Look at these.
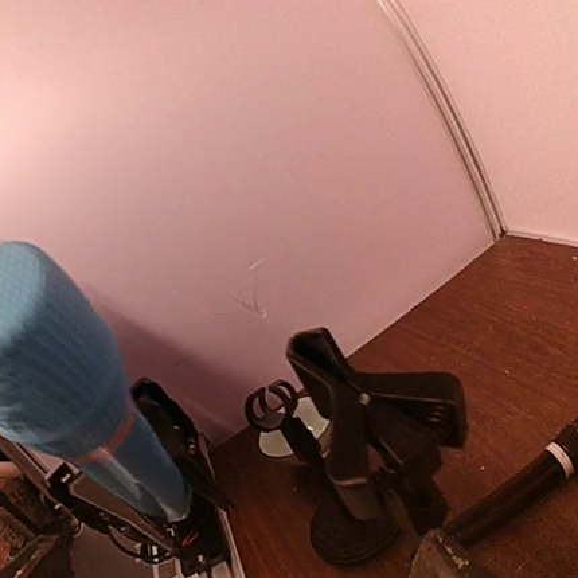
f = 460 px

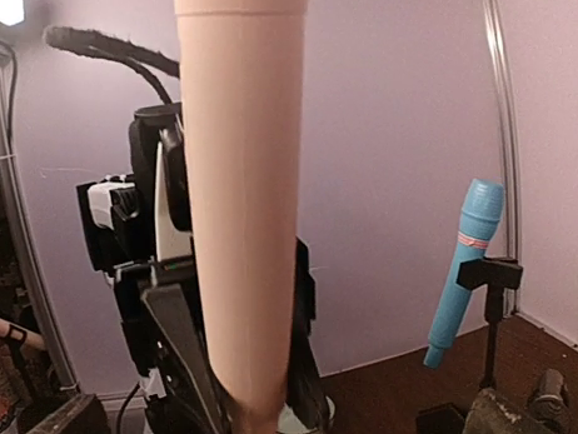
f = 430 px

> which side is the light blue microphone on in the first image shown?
left
